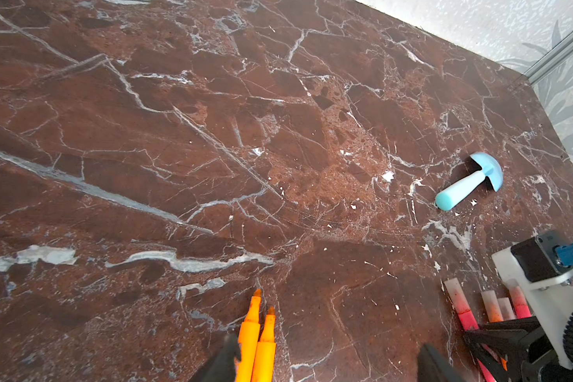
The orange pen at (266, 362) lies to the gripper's left.
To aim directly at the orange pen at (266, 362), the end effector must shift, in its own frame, down.
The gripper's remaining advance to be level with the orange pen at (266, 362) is 7.3 cm.
